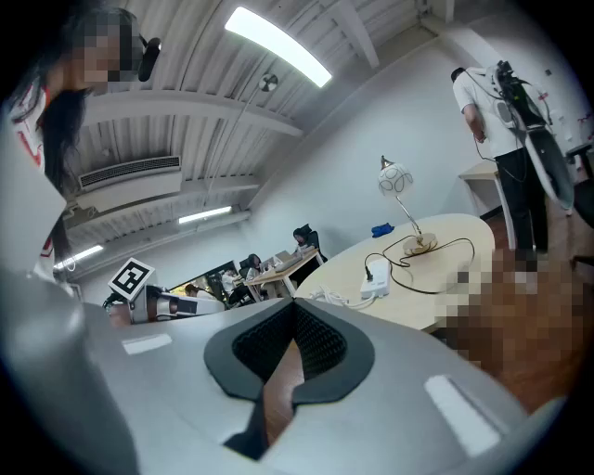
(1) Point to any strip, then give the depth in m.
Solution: 376,276, 0.42 meters
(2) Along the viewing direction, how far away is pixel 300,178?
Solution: 2.38 meters
